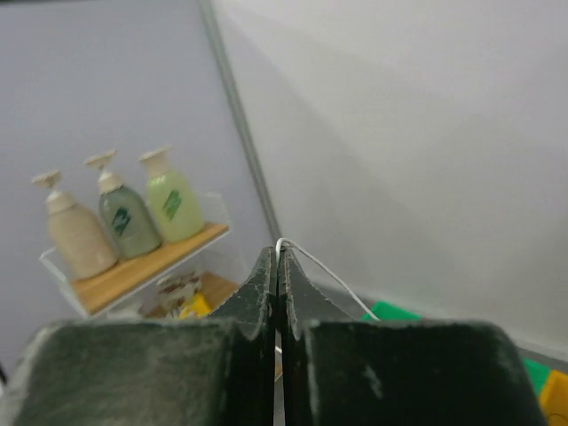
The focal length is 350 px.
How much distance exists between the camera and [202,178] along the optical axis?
98.0 centimetres

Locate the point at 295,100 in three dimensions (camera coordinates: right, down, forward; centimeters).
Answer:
(3.5, -29.2, 89.7)

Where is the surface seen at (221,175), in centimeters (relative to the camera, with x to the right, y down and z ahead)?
(-17.9, -11.3, 102.2)

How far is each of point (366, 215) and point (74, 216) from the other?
2.188 ft

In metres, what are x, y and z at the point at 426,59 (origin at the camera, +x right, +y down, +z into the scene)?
(0.268, -0.288, 0.640)

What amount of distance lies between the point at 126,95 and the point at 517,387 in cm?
92.0

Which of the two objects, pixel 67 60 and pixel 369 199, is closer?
pixel 67 60

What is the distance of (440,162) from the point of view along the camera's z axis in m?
0.714

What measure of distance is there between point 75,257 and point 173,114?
436mm

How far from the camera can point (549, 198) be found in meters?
0.611

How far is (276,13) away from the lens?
816 mm

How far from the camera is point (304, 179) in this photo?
1013mm

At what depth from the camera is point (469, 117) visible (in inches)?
25.09

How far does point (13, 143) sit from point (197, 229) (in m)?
0.394

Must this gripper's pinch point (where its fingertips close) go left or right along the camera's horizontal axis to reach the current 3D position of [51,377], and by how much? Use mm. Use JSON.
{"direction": "left", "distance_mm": 18}

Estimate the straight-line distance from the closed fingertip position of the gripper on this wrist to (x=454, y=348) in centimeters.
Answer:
11.9

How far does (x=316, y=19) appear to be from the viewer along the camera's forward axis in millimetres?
753

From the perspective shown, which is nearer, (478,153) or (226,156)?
(478,153)

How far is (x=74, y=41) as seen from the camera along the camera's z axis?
0.726 metres

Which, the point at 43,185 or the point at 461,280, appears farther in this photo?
the point at 461,280

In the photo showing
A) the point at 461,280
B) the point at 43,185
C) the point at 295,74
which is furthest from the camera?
the point at 295,74

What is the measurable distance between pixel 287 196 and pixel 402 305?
466 millimetres

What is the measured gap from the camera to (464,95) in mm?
625

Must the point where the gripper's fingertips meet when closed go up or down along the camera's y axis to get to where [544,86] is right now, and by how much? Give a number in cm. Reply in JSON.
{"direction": "up", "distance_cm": 21.9}

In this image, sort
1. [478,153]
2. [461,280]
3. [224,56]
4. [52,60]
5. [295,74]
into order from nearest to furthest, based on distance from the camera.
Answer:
[478,153] → [52,60] → [461,280] → [295,74] → [224,56]

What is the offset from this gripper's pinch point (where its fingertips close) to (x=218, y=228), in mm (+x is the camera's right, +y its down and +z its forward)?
(-127, 12, 557)

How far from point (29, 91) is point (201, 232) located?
1.446 feet
